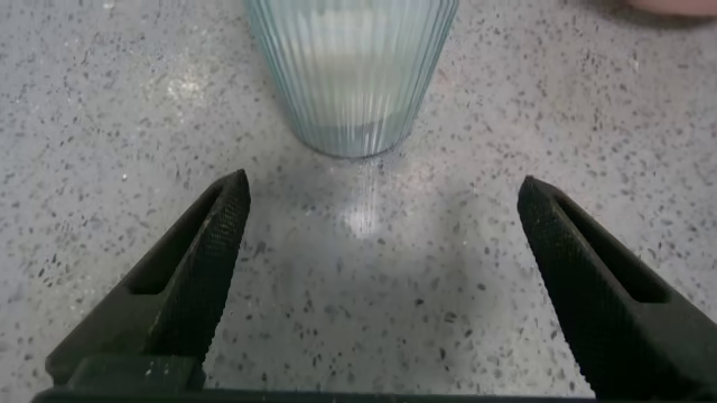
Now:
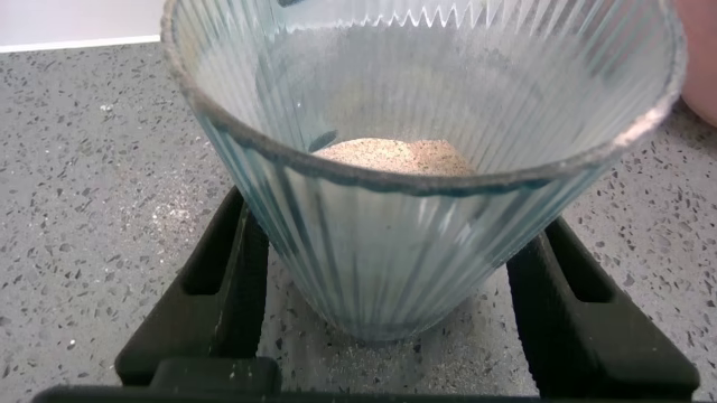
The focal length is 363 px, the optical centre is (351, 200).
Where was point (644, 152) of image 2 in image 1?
[566, 24]
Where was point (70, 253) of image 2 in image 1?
[106, 119]
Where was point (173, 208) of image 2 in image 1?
[184, 82]
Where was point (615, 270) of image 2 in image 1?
[530, 110]
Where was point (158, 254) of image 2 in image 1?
[178, 115]
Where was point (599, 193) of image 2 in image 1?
[526, 56]
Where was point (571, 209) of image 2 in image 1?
[502, 69]
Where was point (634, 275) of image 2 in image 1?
[543, 113]
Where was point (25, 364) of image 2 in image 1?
[93, 191]
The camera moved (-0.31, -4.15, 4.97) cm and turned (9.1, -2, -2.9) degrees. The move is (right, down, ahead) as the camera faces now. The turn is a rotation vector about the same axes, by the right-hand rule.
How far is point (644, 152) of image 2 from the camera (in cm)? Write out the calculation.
Same point in image 1: (566, 24)
Lens distortion: small
With the camera's turn undone = (566, 24) rotated by (-9.1, 2, 2.9) degrees = (577, 98)
Shift in x = 577 - 644 = -67 px
Pixels from centre = 577 - 351 = 226 px
Depth = (focal length * move right - pixels from centre * move ahead) / shift = (363 * (-0.31) - 226 * 4.97) / (-67) = (-112.53 - 1123.22) / (-67) = -1235.75 / (-67) = 18.4 cm
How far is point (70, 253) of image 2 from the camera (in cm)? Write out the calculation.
Same point in image 1: (106, 119)
Lens distortion: small
With the camera's turn undone = (106, 119) rotated by (-9.1, 2, 2.9) degrees = (132, 168)
Shift in y = 168 - 253 = -85 px
Pixels from centre = 168 - 200 = -32 px
Depth = (focal length * move down - pixels from centre * move ahead) / shift = (363 * (-4.15) - (-32) * 4.97) / (-85) = (-1506.45 - (-159.04)) / (-85) = -1347.41 / (-85) = 15.9 cm
